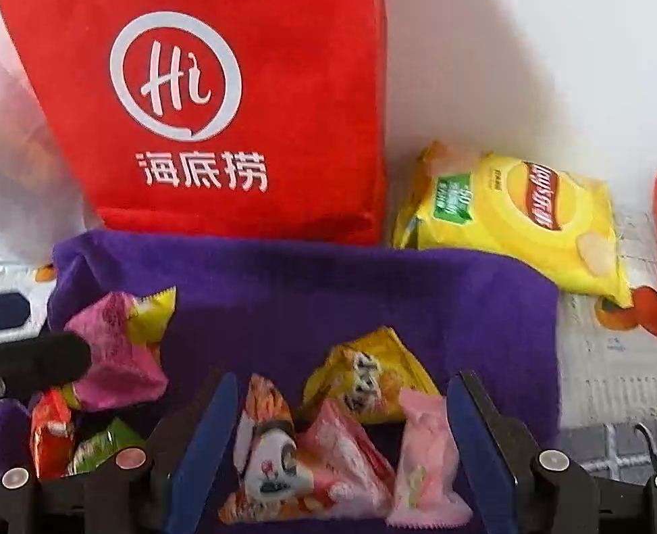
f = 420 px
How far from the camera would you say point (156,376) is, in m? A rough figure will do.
0.19
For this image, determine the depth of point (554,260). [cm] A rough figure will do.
26
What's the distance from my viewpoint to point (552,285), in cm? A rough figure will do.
24
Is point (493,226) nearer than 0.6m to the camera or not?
yes
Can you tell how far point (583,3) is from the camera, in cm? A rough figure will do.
22
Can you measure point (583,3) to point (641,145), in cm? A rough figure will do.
15
